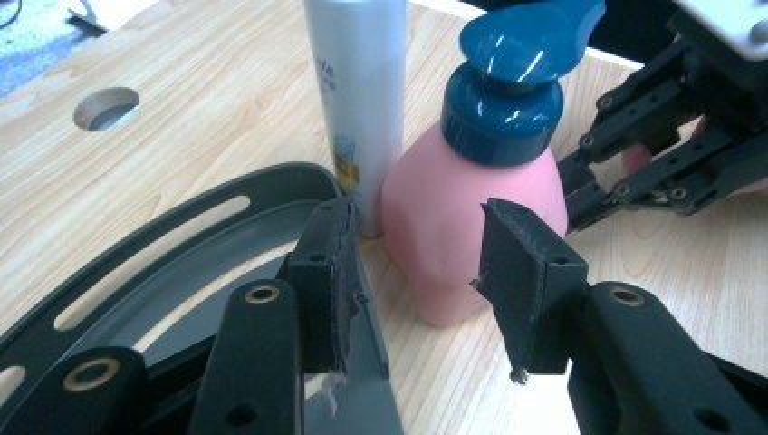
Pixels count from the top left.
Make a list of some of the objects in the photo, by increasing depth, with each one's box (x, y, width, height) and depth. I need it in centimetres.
pink pump bottle: [382, 0, 223, 326]; 11.5 cm
white cylindrical bottle: [304, 0, 104, 237]; 13.3 cm
dark gray plastic tray: [0, 163, 402, 270]; 24.4 cm

